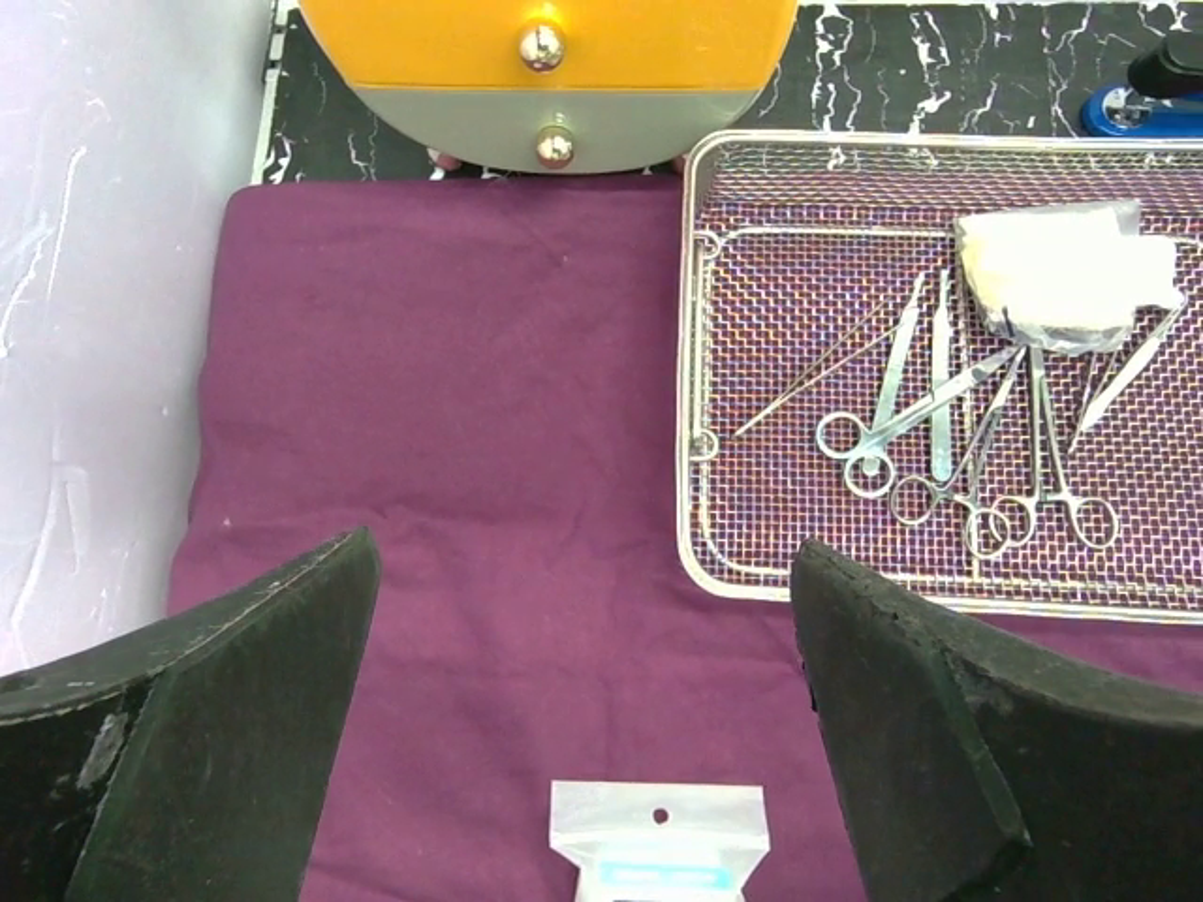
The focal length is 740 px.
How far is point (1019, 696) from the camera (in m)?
0.07
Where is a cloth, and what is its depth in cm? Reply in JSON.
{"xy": [440, 367], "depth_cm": 44.8}
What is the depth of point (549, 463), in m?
0.43
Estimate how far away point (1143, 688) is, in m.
0.07
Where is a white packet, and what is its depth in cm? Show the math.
Location: (645, 840)
Opposite edges: (549, 841), (769, 841)
Apparent size = 769 - 549 = 220 px
Real size ≈ 11.3 cm
Depth = focal length * real size / apparent size = 740 * 11.3 / 220 = 38.0 cm
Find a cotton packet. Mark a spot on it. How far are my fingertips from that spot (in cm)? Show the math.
Where the fingertips would meet: pixel (578, 549), depth ≈ 14.9 cm
Cotton packet: pixel (1059, 277), depth ≈ 40.2 cm
Forward = object depth - fingertip depth = 40.2 - 14.9 = 25.3 cm
Right of the fingertips ≈ 26.2 cm
Down from the fingertips ≈ -11.7 cm
Distance = sqrt(forward^2 + right^2 + down^2) = sqrt(25.3^2 + 26.2^2 + (-11.7)^2) = 38.3 cm
